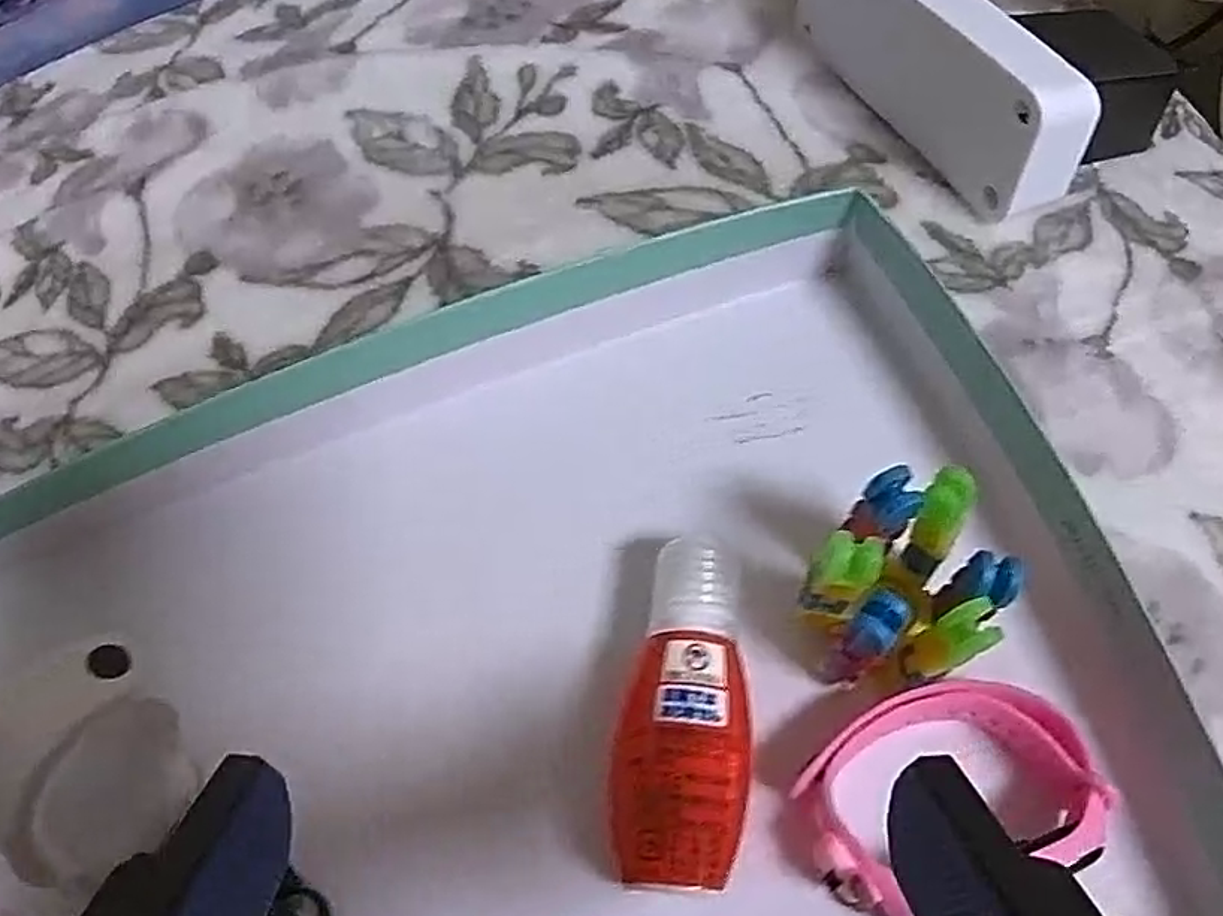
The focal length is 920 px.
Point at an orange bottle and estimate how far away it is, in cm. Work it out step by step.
Position in the image: (676, 744)
Endpoints: (619, 709), (753, 723)
Apparent span = √((753 - 619)² + (723 - 709)²) = 135 px
True span ≈ 2.6 cm
Depth = focal length × true span / apparent span = 920 × 2.6 / 135 = 17.7 cm
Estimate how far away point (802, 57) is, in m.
0.288
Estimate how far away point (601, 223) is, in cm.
25.9
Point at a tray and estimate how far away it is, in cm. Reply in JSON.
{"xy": [1090, 595], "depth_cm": 18.0}
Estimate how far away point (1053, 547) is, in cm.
19.0
